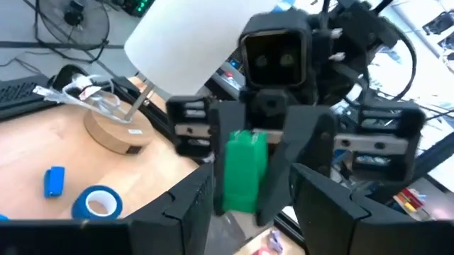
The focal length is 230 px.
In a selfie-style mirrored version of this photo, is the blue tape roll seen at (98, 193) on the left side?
No
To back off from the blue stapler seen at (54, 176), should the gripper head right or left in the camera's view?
Right
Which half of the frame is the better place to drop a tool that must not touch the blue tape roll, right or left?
Right
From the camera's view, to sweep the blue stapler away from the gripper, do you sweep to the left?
Yes
